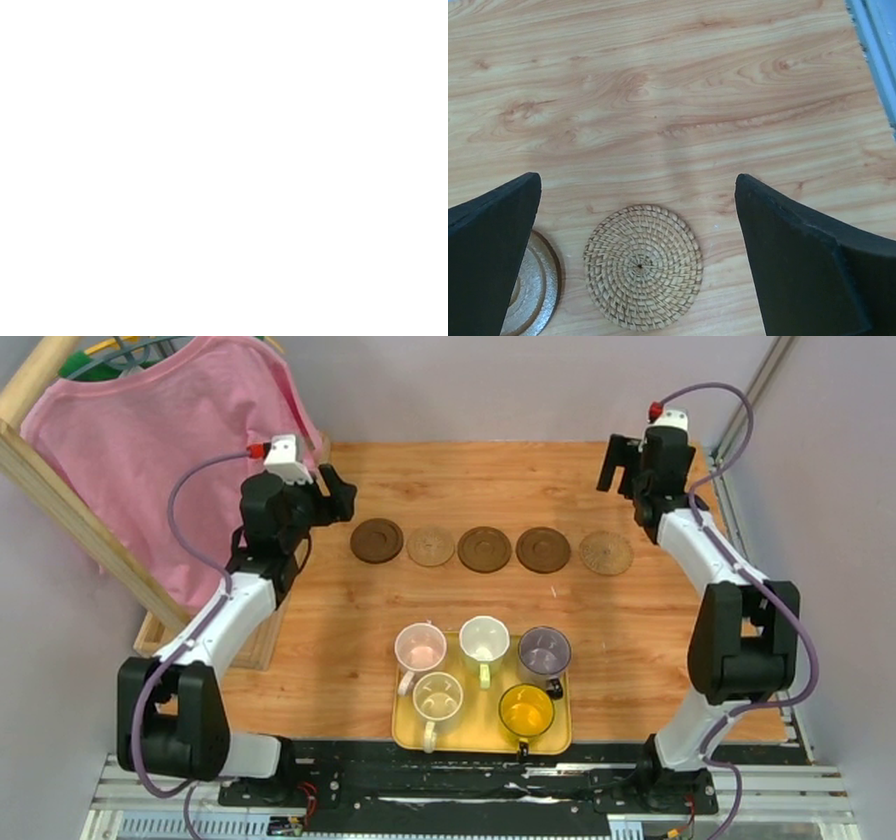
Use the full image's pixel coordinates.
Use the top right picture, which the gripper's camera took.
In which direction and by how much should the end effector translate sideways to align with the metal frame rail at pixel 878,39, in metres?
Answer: Roughly 0.261 metres to the right for the metal frame rail at pixel 878,39.
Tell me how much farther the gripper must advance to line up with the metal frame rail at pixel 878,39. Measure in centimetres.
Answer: The metal frame rail at pixel 878,39 is 24.0 centimetres ahead.
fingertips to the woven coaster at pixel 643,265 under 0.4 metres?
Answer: yep
